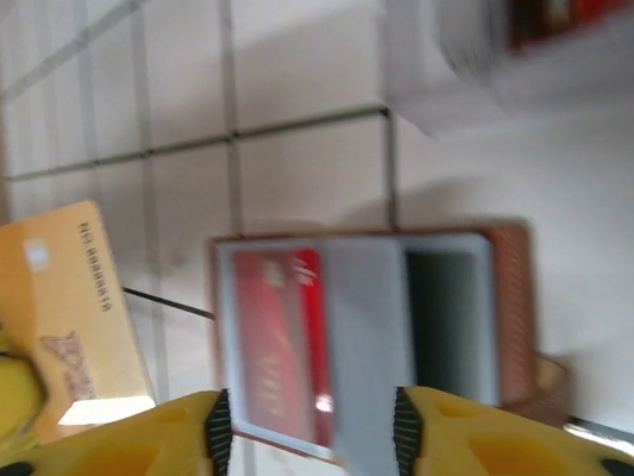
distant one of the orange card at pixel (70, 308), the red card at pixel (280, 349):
the red card
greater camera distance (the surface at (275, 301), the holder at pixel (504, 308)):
the surface at (275, 301)
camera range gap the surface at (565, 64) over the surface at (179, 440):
6 centimeters
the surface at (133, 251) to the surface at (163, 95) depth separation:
5 centimeters
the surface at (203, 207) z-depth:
27 centimeters
